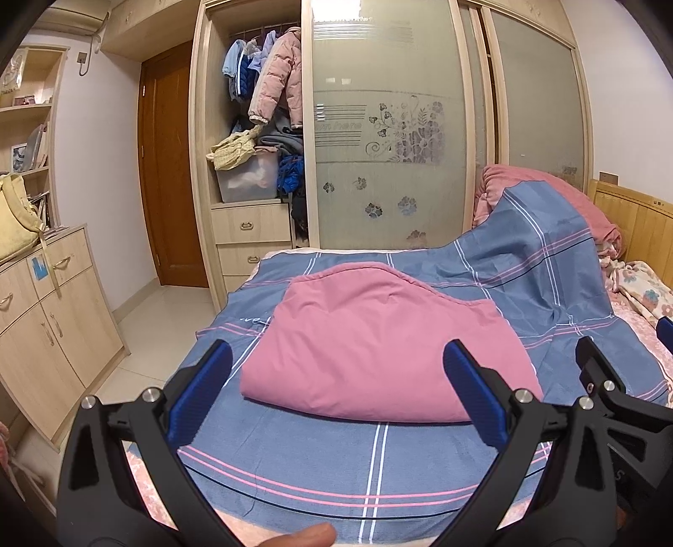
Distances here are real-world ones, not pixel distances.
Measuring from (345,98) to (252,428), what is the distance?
1.191m

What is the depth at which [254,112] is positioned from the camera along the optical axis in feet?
3.190

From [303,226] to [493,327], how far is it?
956 millimetres

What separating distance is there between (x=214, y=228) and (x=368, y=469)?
1.297m

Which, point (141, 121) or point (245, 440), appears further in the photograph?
point (141, 121)

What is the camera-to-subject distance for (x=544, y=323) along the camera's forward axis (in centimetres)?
54.2

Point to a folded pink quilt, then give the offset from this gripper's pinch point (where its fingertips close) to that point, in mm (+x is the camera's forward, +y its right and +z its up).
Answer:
[378,350], offset (267, 68, -96)

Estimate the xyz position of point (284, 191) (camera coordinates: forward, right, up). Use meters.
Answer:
(1.171, -0.244, 0.362)

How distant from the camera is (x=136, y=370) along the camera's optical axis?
100.8cm

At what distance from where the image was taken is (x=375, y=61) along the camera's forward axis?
885 mm

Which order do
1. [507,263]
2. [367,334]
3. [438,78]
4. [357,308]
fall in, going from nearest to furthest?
[367,334]
[357,308]
[507,263]
[438,78]

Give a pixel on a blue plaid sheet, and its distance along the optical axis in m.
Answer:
[336, 466], 0.277 m

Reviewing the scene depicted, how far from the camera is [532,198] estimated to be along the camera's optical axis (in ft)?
2.300

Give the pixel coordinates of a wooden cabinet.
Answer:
[42,322]

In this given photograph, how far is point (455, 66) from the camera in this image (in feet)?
2.829

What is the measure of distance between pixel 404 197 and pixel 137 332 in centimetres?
180.3

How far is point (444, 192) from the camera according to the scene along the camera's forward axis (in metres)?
1.123

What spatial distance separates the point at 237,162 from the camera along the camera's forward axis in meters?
1.101

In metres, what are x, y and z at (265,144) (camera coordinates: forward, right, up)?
(1.109, -0.338, 0.593)

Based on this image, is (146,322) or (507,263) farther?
(146,322)
